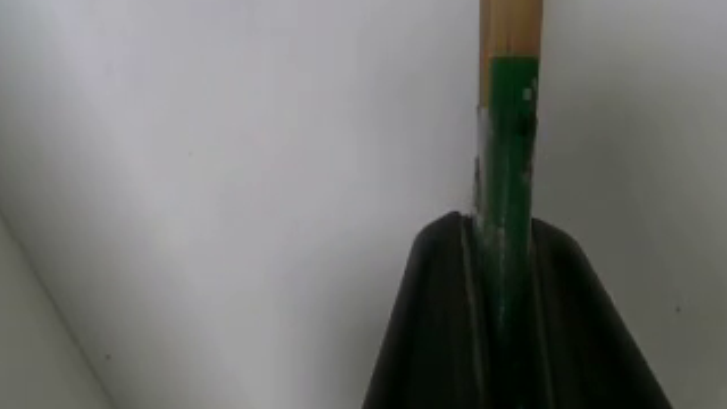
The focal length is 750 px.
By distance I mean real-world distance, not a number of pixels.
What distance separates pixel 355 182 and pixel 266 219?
0.076 ft

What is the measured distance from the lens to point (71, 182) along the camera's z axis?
18.2cm

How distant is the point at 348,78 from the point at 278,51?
0.017m

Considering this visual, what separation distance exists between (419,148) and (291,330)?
0.055 meters

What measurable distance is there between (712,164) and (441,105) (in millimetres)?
68

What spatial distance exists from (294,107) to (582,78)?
0.223 ft

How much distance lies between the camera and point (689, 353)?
0.595 ft

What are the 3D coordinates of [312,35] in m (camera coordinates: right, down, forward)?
(-0.011, -0.038, 0.174)

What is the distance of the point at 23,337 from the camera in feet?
0.551

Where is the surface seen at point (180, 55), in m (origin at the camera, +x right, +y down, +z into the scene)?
(-0.041, -0.033, 0.177)

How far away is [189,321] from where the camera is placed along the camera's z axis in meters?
0.188

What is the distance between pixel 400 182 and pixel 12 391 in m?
0.094

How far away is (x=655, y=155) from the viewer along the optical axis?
0.577 feet

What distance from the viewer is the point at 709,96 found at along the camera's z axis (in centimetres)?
17.4

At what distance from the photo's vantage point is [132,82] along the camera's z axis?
17.8 centimetres

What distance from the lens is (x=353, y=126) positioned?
6.98 inches

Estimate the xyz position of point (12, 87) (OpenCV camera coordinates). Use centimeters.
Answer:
(-7.9, -2.6, 17.8)

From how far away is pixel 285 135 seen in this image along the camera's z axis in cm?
17.9
